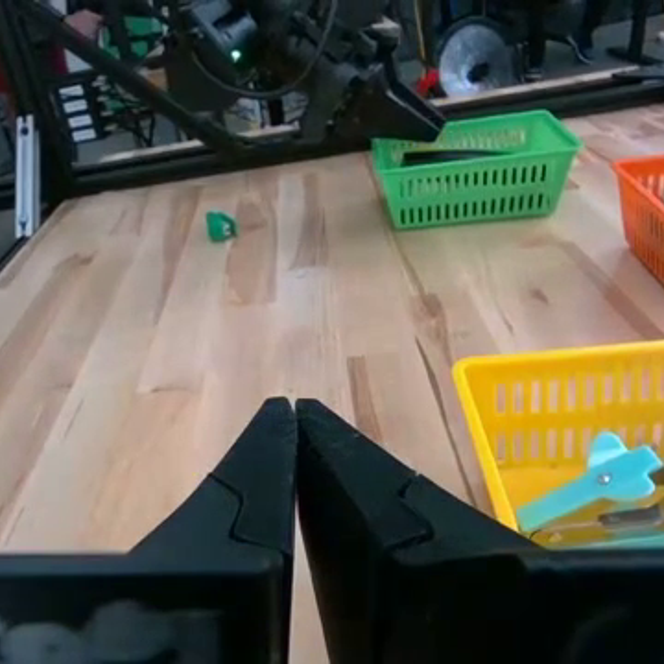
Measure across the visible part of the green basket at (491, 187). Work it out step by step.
Real size ~ 14.1 cm
Edges: (381, 180), (573, 159)
Size in pixels = sqrt((573 - 381)**2 + (180 - 159)**2) = 193 px
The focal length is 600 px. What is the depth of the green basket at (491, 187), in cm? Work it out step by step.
Depth = focal length * real size / size in pixels = 600 * 14.1 / 193 = 43.8 cm
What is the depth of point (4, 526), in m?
0.297
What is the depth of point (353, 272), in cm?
45.4
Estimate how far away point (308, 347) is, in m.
0.381
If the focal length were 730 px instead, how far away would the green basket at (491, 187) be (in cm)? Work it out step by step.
Depth = focal length * real size / size in pixels = 730 * 14.1 / 193 = 53.3 cm
